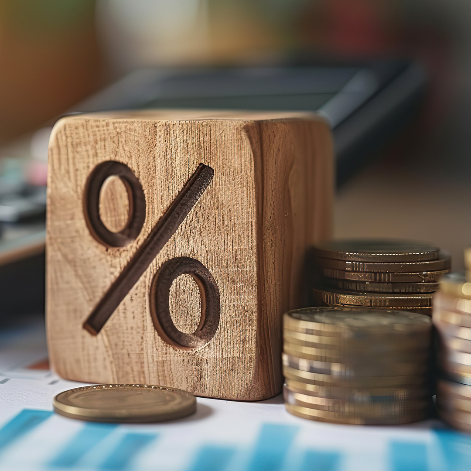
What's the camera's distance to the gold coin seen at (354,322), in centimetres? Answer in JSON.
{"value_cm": 18.7}

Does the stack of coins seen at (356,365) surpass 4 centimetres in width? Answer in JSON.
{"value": false}

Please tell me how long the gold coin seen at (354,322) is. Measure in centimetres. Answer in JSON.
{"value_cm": 2.3}

